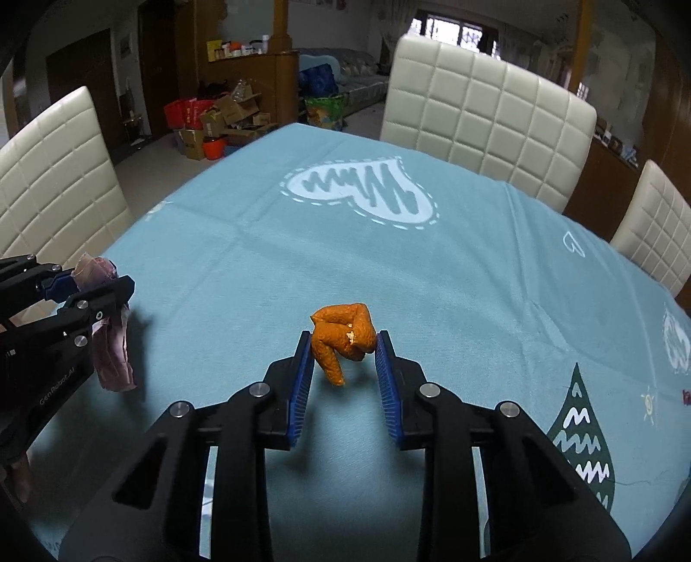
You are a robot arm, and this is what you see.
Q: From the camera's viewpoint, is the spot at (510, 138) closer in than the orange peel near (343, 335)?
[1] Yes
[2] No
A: 2
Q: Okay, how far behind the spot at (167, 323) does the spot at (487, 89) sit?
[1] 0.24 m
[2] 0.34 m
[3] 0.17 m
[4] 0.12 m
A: 3
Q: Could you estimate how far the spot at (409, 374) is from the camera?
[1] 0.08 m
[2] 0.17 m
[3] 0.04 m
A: 1
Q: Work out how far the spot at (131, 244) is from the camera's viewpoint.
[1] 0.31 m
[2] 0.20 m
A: 2
